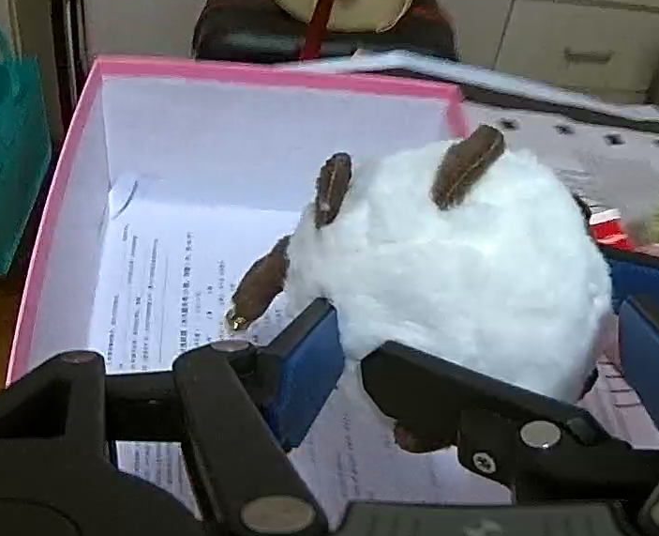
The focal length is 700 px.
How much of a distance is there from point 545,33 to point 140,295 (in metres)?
0.997

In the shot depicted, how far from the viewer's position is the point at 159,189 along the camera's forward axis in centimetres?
43.7

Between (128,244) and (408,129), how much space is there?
0.186m

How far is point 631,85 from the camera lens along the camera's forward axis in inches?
49.79

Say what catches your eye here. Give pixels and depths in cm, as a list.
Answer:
- open pink box [58, 190]: 30.7 cm
- round white plush toy [461, 265]: 14.8 cm

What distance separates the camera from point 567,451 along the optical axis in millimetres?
115

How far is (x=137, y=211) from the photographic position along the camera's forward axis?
17.31 inches

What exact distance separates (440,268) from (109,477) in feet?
0.307

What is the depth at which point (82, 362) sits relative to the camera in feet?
0.339

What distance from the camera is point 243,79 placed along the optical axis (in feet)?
1.236

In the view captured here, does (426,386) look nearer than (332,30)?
Yes

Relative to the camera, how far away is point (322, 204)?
0.553ft

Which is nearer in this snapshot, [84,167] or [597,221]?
[84,167]

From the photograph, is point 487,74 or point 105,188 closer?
point 105,188

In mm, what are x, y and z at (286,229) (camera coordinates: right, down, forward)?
(-28, -24, 447)

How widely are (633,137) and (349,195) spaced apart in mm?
527

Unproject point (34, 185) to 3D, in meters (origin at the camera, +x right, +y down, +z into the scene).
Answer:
(-0.504, -0.118, 1.107)

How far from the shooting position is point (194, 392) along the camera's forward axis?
9.5cm
